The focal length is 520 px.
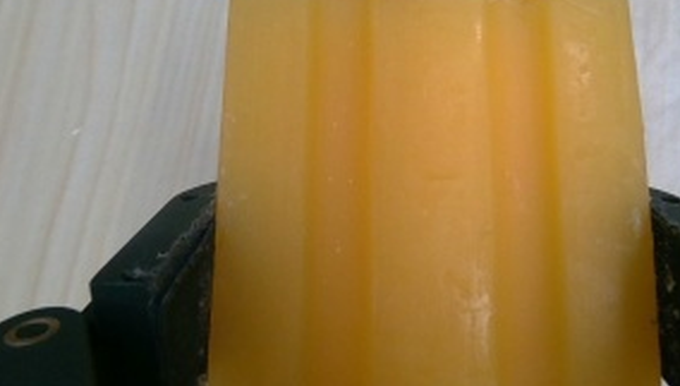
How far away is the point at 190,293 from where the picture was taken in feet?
0.253

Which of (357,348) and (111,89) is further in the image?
(111,89)

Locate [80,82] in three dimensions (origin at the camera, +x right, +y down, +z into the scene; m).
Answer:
(-0.118, -0.050, 0.242)

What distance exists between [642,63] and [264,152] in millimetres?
180

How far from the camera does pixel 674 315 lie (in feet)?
0.246

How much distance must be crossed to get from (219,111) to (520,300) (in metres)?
0.177

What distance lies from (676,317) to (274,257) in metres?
0.062

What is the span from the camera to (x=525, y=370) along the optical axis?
0.251 ft

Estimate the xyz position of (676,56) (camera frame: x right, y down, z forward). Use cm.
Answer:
(13.4, -5.4, 19.5)

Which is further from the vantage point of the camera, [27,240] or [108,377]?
[27,240]

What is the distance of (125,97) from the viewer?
236mm

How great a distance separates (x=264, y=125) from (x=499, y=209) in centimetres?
3.9

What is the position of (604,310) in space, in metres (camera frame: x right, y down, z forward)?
(0.040, 0.018, 0.076)

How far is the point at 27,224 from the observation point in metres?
0.235

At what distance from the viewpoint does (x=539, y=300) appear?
0.077 metres

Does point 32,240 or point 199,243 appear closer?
point 199,243

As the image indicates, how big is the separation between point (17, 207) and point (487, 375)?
0.230m

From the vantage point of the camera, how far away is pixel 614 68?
80 millimetres

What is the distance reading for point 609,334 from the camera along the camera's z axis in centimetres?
7.6

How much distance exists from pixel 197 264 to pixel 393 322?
0.031m

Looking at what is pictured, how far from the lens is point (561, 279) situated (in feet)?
0.253
